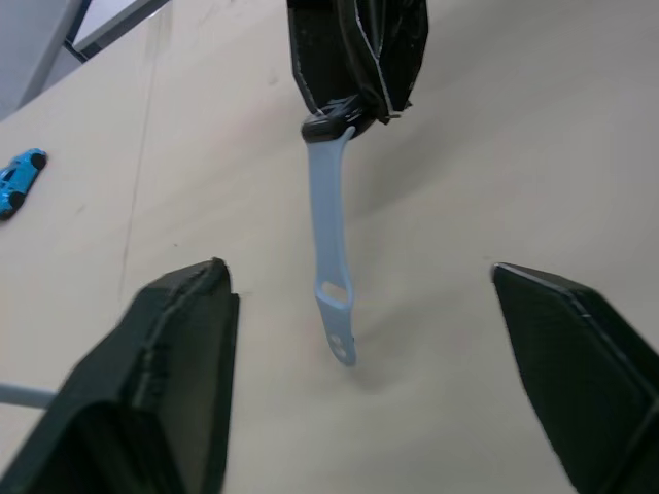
depth order the surface at 346,377 vs the surface at 244,205 - farther - The surface at 244,205
dist the surface at 78,217 to the surface at 244,205 - 20.6 cm
viewer distance to the surface at 78,217 - 37.4 cm
the surface at 464,180 vs the surface at 391,365 closest - The surface at 391,365
